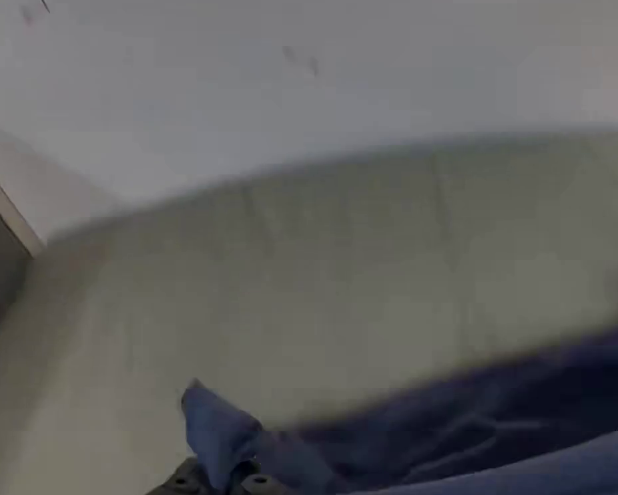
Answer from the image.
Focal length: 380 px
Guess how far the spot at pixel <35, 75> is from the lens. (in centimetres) Approximately 45.8 centimetres.
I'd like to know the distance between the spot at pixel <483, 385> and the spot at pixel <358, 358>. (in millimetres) About 98 millimetres apart.
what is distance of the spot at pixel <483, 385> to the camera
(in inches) I'd say 9.8 inches.
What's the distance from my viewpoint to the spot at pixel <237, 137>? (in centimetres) It's about 57.9 centimetres away.
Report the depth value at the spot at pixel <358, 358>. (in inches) That's 11.3 inches.
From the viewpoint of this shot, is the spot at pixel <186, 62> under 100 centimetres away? Yep
